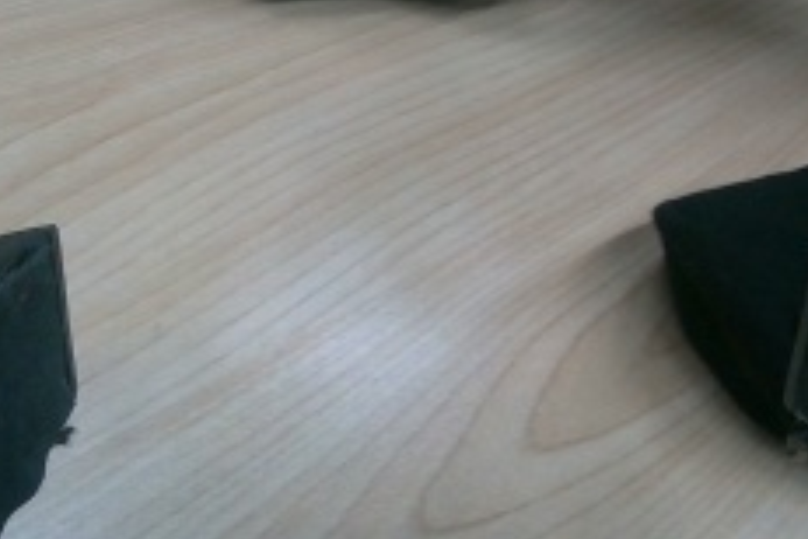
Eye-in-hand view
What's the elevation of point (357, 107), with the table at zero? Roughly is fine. Measured up from the table, point (357, 107) is at 0 cm.
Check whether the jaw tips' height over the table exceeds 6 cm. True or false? false
